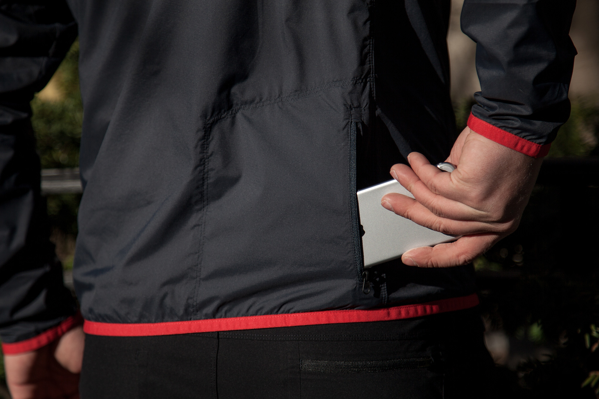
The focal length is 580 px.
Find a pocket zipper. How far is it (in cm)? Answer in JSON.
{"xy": [354, 208], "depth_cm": 55.6}
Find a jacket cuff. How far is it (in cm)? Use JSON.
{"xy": [507, 138], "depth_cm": 52.4}
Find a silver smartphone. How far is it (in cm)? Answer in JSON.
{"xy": [391, 226], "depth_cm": 58.6}
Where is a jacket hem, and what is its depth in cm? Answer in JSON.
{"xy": [278, 320], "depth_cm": 57.7}
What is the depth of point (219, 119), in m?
0.586
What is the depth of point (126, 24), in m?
0.625
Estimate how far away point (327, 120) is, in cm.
55.7
